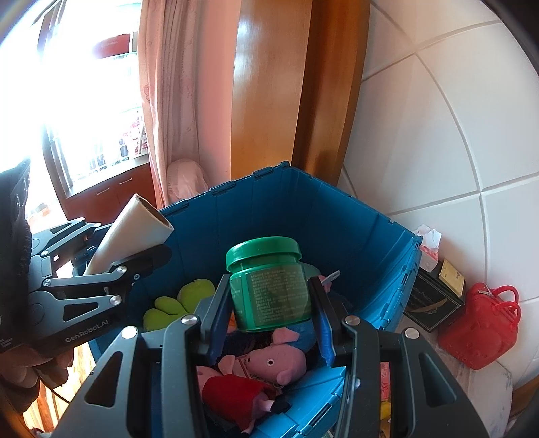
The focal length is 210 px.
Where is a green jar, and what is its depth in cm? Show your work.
Position in the image: (268, 285)
Edge pixels: (259, 237), (276, 328)
Size in the image = √((276 − 259)² + (328 − 237)²) = 93 px
Actual size ≈ 4.3 cm
Distance from the camera = focal length × actual size ÷ size in the image = 210 × 4.3 ÷ 93 = 9.7 cm
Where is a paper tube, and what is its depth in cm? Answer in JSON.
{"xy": [139, 228], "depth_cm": 13.1}
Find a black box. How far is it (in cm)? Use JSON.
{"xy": [431, 303], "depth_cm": 44.5}
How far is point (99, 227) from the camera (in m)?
0.137
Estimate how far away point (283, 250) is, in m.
0.097
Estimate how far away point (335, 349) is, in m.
0.064
